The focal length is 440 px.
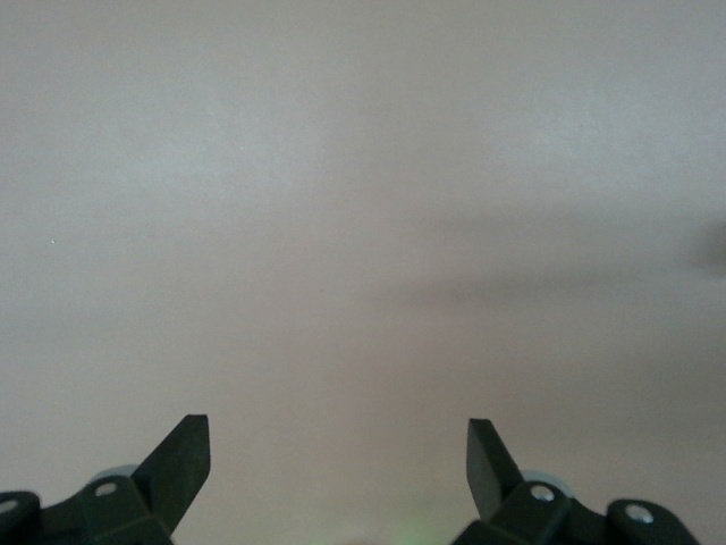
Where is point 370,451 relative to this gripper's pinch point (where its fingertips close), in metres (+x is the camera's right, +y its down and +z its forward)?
(0.016, 0.200, 0.497)

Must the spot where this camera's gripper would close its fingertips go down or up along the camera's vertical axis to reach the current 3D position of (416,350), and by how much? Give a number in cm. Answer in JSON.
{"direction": "down", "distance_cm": 4.2}

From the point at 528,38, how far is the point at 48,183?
64.3 centimetres

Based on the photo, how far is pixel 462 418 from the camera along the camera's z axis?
25.73 inches

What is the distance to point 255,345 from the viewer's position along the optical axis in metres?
0.622

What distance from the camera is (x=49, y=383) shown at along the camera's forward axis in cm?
62.6

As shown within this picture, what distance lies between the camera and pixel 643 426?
664mm

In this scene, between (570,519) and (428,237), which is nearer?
(570,519)

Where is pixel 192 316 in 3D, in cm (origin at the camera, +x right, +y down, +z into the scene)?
(-24.3, 5.4, 61.0)

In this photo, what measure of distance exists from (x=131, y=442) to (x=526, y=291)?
0.619 m

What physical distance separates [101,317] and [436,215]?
1.584 feet

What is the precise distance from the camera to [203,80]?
548 millimetres

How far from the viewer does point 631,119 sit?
57.0 centimetres

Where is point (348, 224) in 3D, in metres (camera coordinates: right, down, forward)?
(-0.024, -0.071, 0.589)

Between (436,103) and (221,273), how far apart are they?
0.361 meters

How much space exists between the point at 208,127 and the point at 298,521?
23.43 inches

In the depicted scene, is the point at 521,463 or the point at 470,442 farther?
the point at 521,463

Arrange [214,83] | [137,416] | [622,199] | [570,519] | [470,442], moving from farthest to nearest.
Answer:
[137,416] > [622,199] > [214,83] > [470,442] > [570,519]

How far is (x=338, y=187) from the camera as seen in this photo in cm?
57.9

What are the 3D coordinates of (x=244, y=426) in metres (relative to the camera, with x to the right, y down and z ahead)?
(-0.180, 0.220, 0.648)

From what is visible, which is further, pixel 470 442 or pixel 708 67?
pixel 708 67

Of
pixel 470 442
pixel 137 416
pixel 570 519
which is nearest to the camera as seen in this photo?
pixel 570 519

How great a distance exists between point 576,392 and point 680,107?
16.21 inches

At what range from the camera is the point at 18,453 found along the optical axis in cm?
64.8

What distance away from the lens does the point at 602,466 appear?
676 millimetres

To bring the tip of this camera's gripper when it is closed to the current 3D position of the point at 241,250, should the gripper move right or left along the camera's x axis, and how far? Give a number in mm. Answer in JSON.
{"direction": "left", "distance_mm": 159}

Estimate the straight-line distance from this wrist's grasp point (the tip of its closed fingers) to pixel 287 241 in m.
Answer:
0.452
